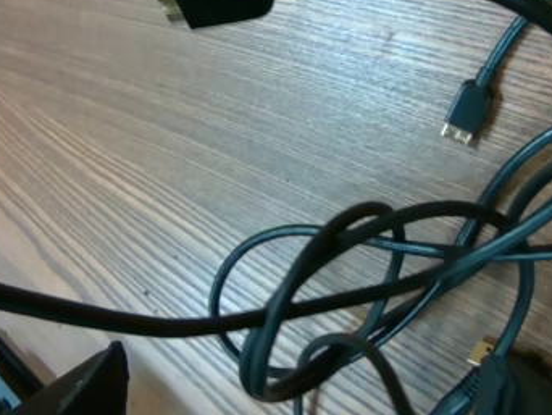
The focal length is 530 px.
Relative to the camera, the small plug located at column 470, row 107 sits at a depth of 23 centimeters.
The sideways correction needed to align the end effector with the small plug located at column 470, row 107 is 7 centimeters right.
